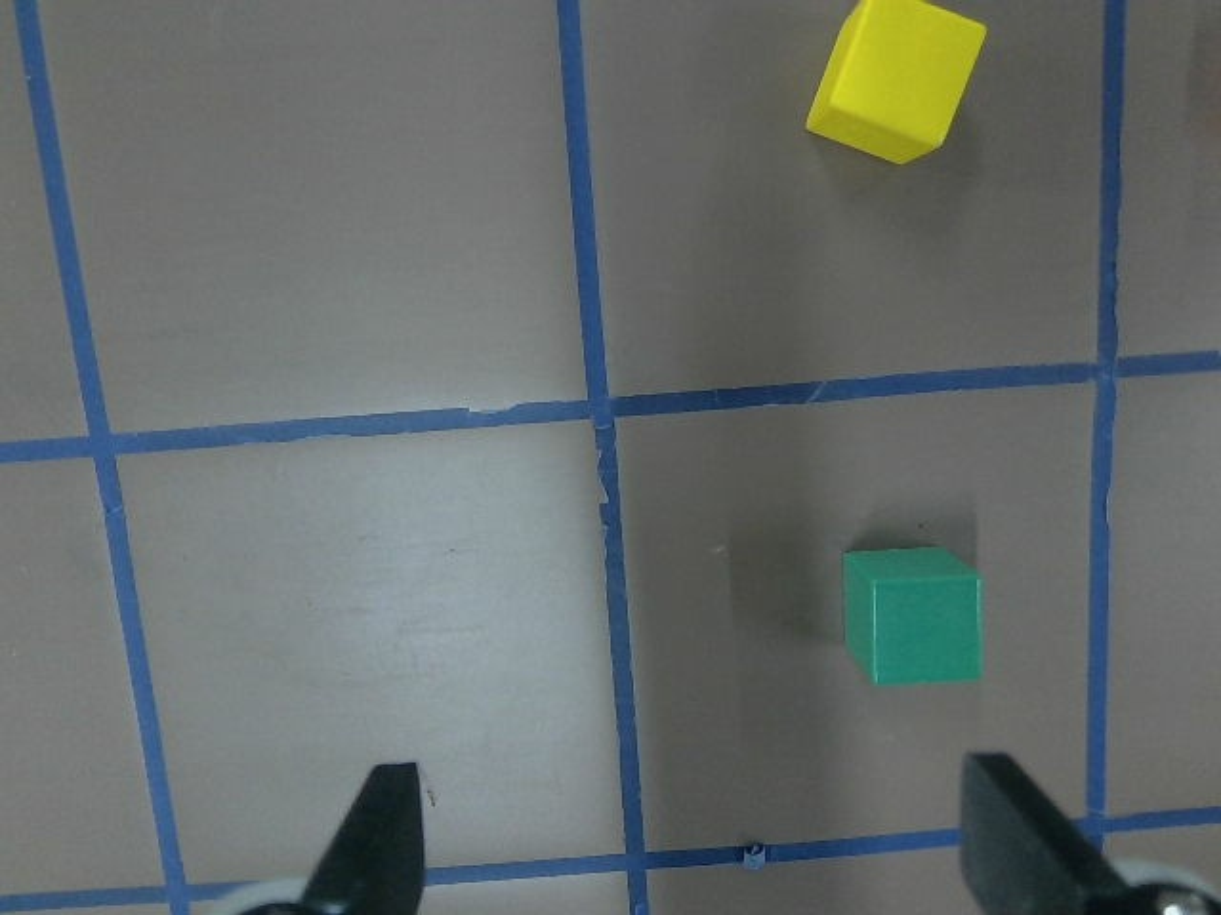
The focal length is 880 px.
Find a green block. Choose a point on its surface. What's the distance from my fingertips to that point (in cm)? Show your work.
Where the fingertips would meet: pixel (684, 777), depth ~ 16.0 cm
Green block: pixel (912, 601), depth ~ 38.7 cm
Ahead = object depth - fingertip depth = 38.7 - 16.0 = 22.7 cm
Right of the fingertips ~ 11.7 cm
Down from the fingertips ~ 0.4 cm
Distance = sqrt(ahead**2 + right**2 + down**2) = sqrt(22.7**2 + 11.7**2 + 0.4**2) = 25.5 cm
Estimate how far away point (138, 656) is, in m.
0.440
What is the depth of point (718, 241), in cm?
41.0
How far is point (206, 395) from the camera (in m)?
0.419
